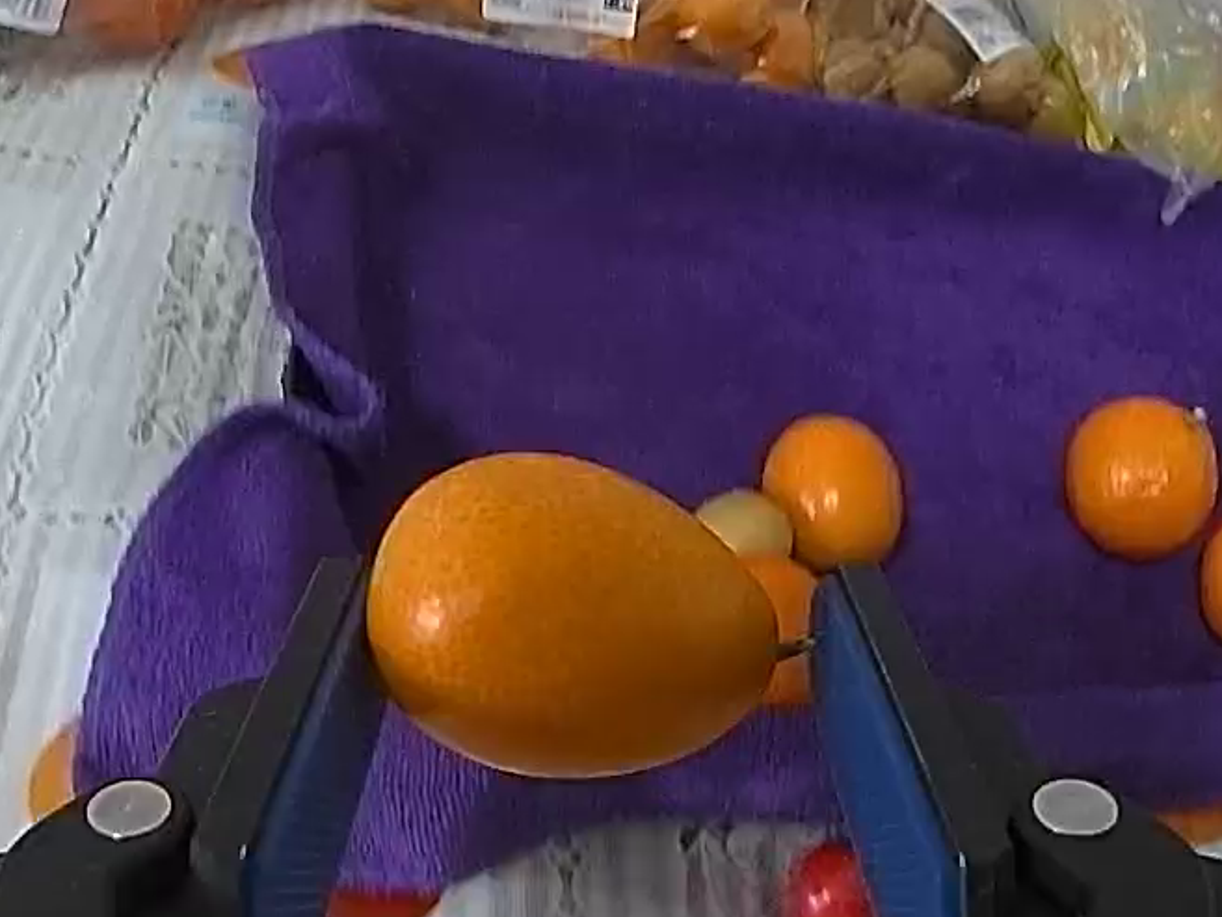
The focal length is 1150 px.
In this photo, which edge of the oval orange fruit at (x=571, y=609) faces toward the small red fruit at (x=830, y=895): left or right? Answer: Right
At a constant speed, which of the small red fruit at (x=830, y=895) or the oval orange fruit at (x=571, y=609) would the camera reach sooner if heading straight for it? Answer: The oval orange fruit
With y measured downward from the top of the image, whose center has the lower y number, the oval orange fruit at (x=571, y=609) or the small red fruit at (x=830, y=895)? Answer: The oval orange fruit
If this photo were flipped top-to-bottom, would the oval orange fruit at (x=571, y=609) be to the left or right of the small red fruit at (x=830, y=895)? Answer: Left
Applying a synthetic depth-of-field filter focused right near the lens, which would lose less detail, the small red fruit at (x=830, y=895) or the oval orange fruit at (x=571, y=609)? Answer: The oval orange fruit
